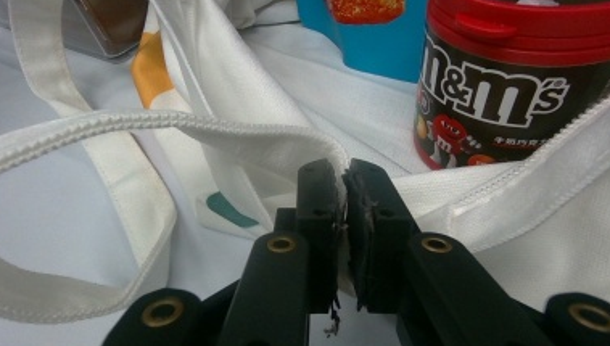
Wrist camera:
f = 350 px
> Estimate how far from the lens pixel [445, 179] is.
10.4 cm
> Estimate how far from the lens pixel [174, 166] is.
16.8 cm
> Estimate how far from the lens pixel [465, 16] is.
9.8 cm
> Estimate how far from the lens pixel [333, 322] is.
11.1 cm
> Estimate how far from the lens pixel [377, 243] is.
7.6 cm
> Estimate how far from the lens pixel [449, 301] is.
5.5 cm
